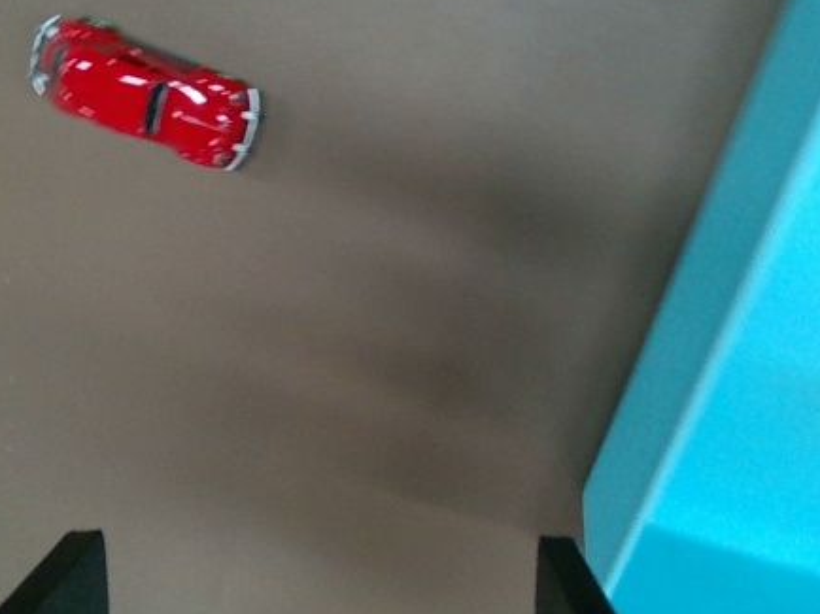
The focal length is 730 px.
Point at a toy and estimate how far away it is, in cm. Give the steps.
Position in the image: (101, 76)
Endpoints: (32, 46), (253, 134)
Size in pixels = √((253 - 32)² + (134 - 46)²) = 238 px
Real size ≈ 12.1 cm
Depth = focal length · real size / size in pixels = 730 · 12.1 / 238 = 37.1 cm
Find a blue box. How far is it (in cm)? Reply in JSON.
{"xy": [781, 492], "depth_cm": 40.1}
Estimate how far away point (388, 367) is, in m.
0.406
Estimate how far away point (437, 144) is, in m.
0.365
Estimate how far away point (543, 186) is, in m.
0.365
